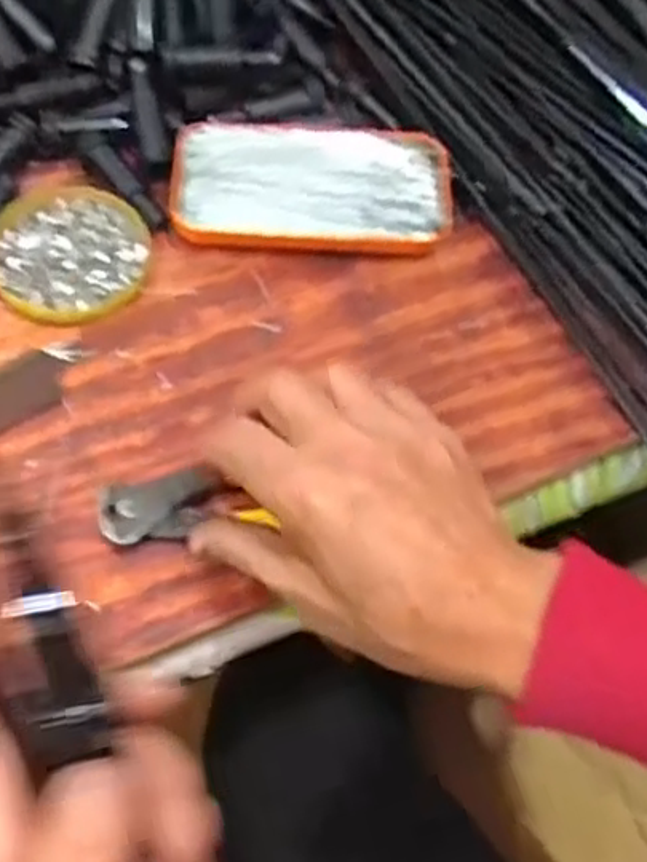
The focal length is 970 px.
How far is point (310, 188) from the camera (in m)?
0.525
